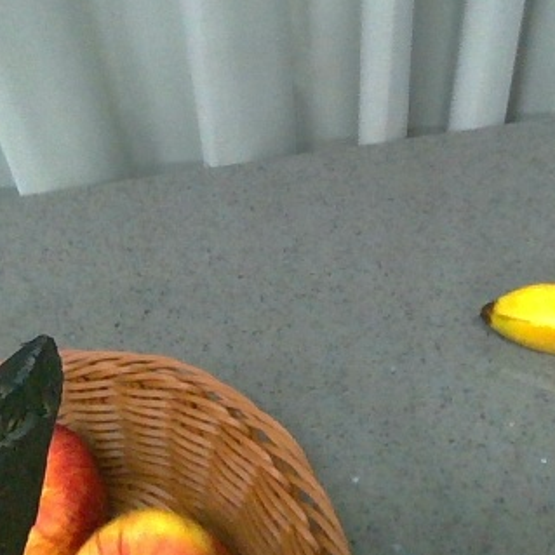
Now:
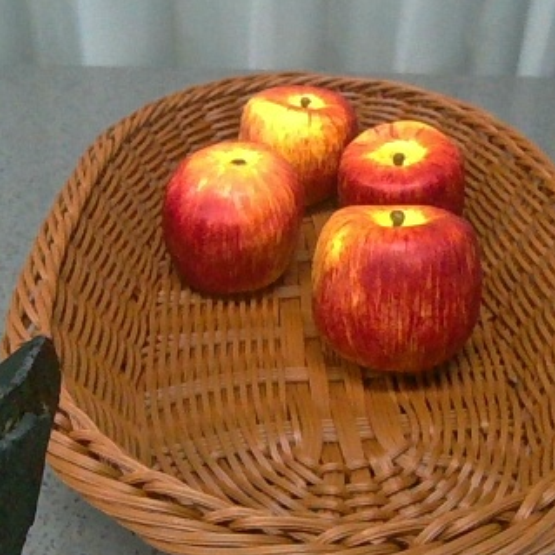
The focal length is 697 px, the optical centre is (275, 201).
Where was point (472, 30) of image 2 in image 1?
[299, 88]
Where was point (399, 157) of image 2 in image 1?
out of view
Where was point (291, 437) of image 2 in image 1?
out of view
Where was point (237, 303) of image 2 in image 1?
out of view
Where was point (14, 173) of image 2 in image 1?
out of view
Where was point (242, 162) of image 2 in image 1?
out of view
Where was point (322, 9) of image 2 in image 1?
[102, 93]
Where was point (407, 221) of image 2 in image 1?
out of view
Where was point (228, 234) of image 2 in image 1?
out of view
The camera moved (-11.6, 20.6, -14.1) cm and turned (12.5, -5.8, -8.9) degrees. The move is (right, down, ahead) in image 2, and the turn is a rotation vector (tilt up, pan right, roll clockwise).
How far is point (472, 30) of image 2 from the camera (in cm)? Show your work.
Match in image 1: (299, 88)
Lens distortion: small
With the camera's turn undone = (299, 88) rotated by (-12.5, 5.8, 8.9) degrees = (375, 251)
Shift in y = 251 − 30 = 221 px
Pixels from centre = 251 − 201 = 50 px
Depth = (focal length × move down − pixels from centre × move ahead) ÷ shift = (697 × 20.6 − 50 × (-14.1)) ÷ 221 = (14358.2 − (-705)) ÷ 221 = 15063.2 ÷ 221 = 68.2 cm
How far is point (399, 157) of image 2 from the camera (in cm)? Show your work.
Match in image 1: out of view, so can't triangulate
Depth by eye ≈ 34.4 cm
